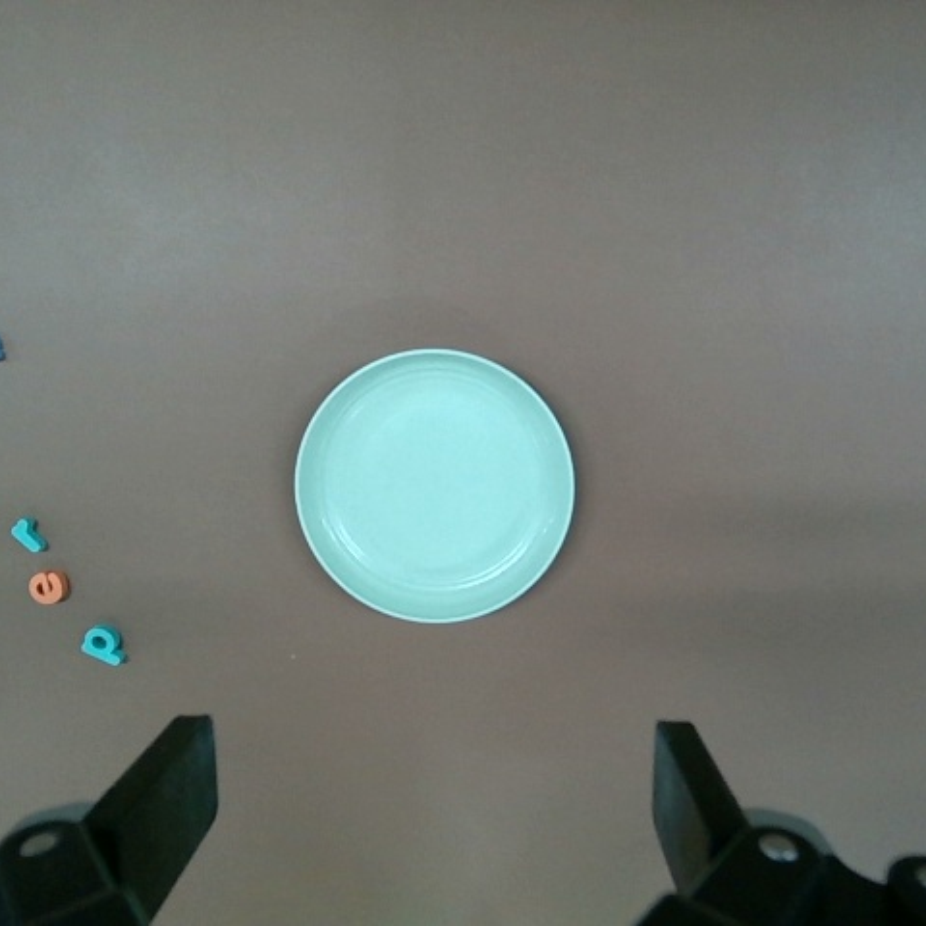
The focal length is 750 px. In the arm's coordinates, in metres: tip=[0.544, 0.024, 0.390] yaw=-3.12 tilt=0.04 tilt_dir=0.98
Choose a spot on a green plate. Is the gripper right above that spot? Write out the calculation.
Green plate: at (436, 483)
Going straight down, the gripper lands at: (483, 468)
Error right in the image ≈ -0.034 m
Error up in the image ≈ -0.010 m
Image right, in the arm's axes = (cos(yaw), sin(yaw)) = (cos(-3.12), sin(-3.12)) = (-1.000, -0.022)
Image up, in the arm's axes = (-sin(yaw), cos(yaw)) = (0.022, -1.000)
Move = error right * image right + error up * image up = -0.034 * (-1.000, -0.022) + (-0.010) * (0.022, -1.000) = (0.034, 0.011) m
Target = tip + move = (0.544, 0.024) + (0.034, 0.011) = (0.578, 0.035) m
Length of the move = sqrt(0.034^2 + 0.011^2) = 0.036 m
Lined up (within 0.02 m)? 0.036 >= 0.02, so no
